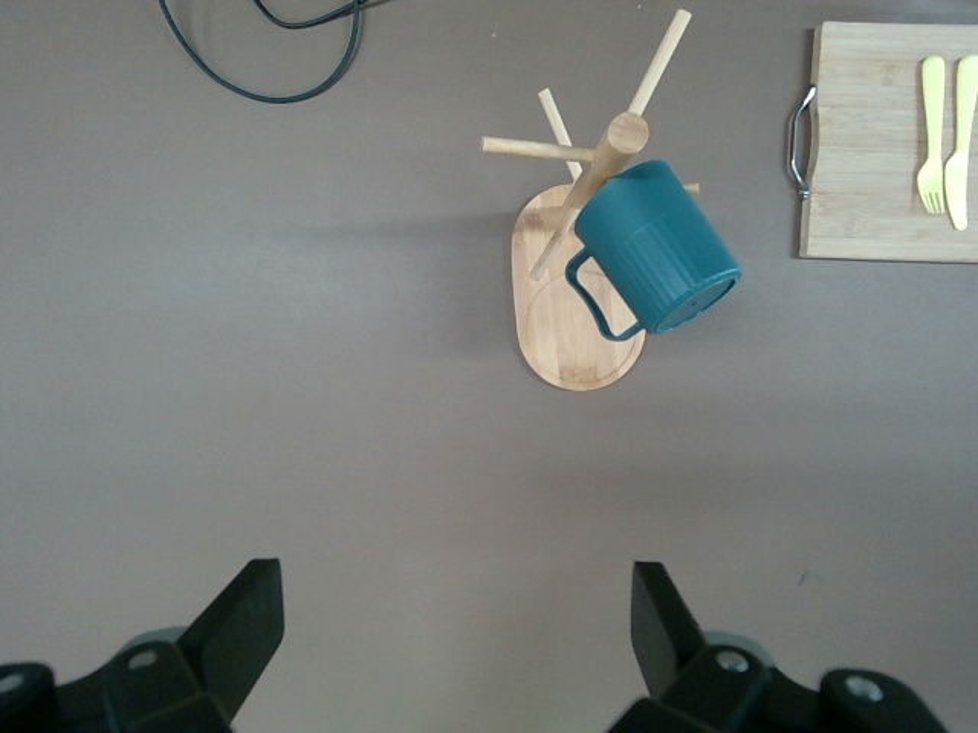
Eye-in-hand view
end effector to the dark teal cylindrical cup axial: 20.6 centimeters
wrist-cam vertical offset from the gripper axis to the dark teal cylindrical cup: 13.2 centimeters up
the dark teal cylindrical cup side-to-side offset relative to the gripper: 10.1 centimeters to the right
